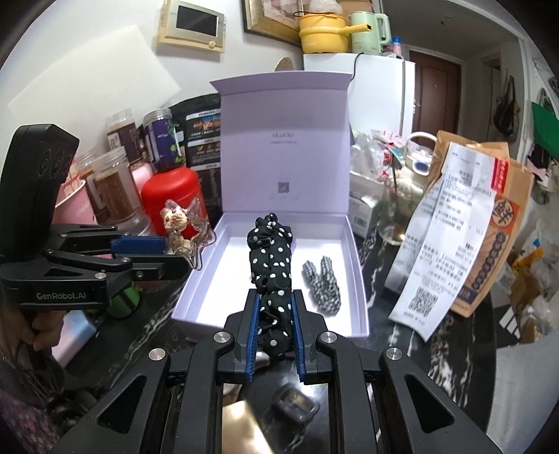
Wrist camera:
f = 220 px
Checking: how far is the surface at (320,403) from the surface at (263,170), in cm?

My estimate is 34.8 centimeters.

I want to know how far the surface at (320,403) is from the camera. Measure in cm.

Looks like 18.2 centimeters.

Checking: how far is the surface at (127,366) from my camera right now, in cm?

Its depth is about 20.9 centimeters.

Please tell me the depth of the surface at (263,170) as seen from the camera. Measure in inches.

The depth is 13.8 inches.

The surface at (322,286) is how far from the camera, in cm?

It's 28.2 centimeters away.

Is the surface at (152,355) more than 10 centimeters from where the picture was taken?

nope

